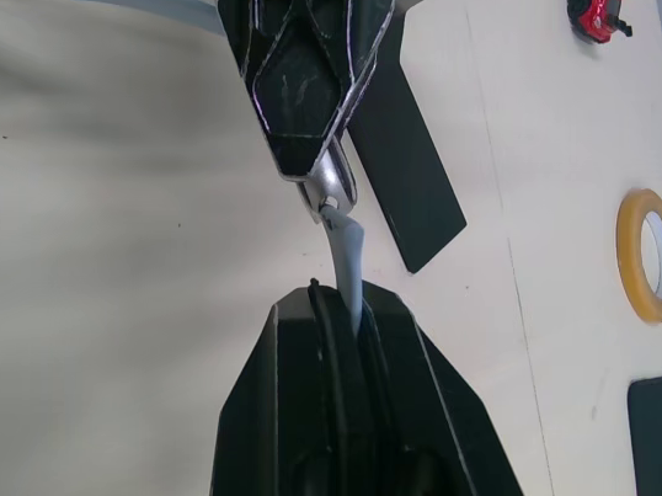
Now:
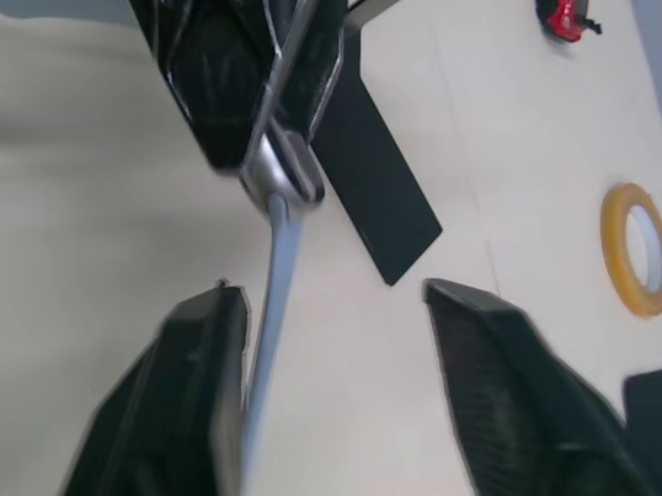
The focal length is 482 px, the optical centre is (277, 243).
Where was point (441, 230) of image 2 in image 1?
[465, 224]
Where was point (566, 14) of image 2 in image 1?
[598, 13]
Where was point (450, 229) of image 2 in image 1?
[474, 223]
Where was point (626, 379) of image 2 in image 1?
[631, 384]
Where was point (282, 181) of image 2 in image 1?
moved
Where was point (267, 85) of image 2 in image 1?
moved
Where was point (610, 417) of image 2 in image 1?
on the gripper
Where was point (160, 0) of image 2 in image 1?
moved
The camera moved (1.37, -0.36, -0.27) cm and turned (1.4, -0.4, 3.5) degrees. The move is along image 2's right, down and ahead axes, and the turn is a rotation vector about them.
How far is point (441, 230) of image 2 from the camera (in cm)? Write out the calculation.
In image 1: (465, 224)
Lens distortion: small
Corrected for the turn = (465, 224) rotated by (-1.4, 0.4, -3.5) degrees = (468, 224)
Parallax in x = 468 − 441 = 27 px
Pixels from centre = 468 − 277 = 191 px
Depth = (focal length × move right − pixels from centre × move ahead) / parallax = (482 × 1.37 − 191 × (-0.27)) / 27 = (660.34 − (-51.57)) / 27 = 711.91 / 27 = 26.4 cm
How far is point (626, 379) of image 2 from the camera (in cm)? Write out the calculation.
In image 1: (631, 384)
Lens distortion: too large to triangulate
Depth by eye ≈ 35.7 cm
